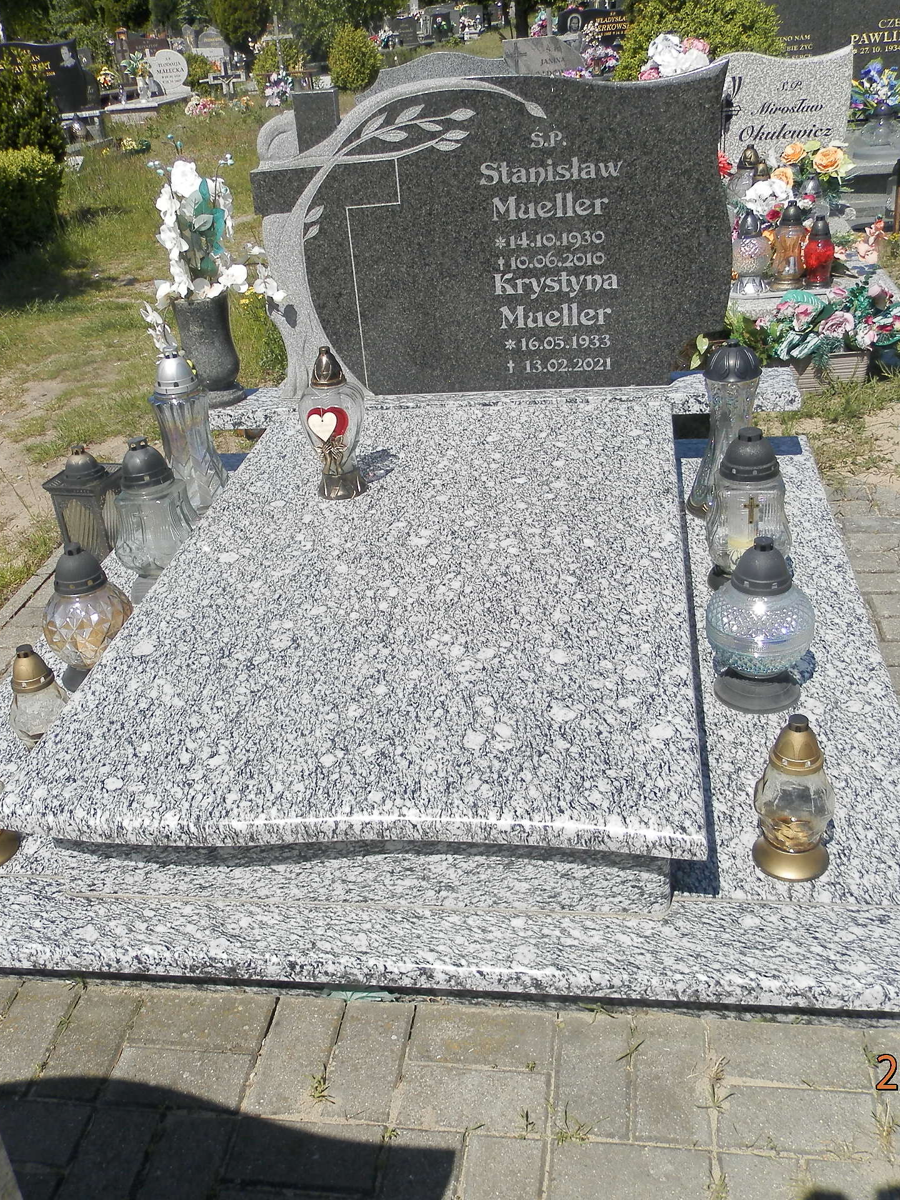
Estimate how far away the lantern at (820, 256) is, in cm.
405.5
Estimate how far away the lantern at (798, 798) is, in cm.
166.1
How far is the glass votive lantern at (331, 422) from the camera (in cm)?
249.3
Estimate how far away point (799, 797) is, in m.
1.60
